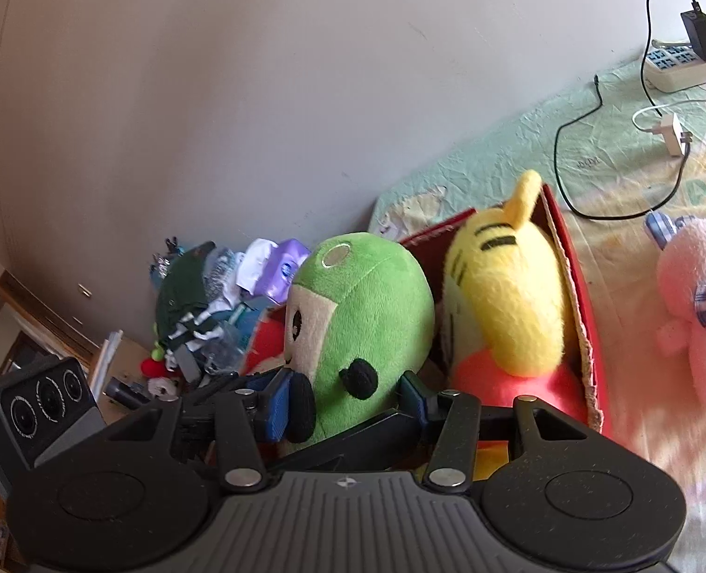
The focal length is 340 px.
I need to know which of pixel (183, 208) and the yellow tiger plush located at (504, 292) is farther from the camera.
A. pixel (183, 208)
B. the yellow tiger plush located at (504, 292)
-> A
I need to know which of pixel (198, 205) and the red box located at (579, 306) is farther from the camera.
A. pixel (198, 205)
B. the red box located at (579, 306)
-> A
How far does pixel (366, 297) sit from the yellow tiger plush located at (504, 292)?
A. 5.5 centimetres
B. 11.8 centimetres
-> A
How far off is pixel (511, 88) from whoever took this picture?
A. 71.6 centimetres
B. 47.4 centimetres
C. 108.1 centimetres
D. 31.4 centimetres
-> B
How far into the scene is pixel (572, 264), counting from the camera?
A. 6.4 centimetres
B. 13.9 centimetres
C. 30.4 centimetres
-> B
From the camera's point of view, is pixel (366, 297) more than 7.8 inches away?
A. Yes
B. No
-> B
